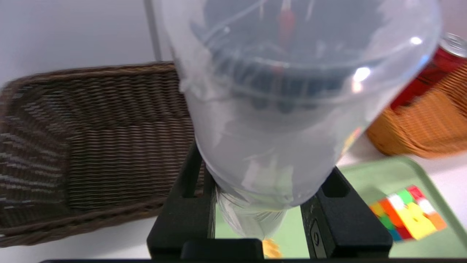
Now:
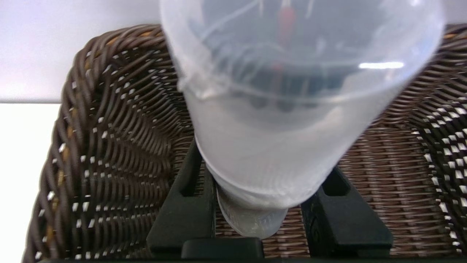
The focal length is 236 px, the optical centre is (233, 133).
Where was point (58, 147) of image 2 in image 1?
out of view
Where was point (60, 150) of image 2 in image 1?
out of view
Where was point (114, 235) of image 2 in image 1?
[25, 174]
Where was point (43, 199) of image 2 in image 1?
out of view
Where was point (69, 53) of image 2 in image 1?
out of view
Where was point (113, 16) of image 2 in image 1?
[20, 71]
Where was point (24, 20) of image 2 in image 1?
out of view
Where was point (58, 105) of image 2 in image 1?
out of view
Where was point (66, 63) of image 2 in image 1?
out of view
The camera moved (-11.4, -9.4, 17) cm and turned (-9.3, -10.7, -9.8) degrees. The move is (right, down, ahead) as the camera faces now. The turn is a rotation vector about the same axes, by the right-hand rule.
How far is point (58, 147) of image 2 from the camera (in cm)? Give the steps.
Same point in image 1: out of view, so can't triangulate
Depth by eye ~ 11.3 cm
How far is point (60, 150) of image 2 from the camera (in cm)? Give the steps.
Same point in image 1: out of view, so can't triangulate
Depth by eye ~ 11.3 cm
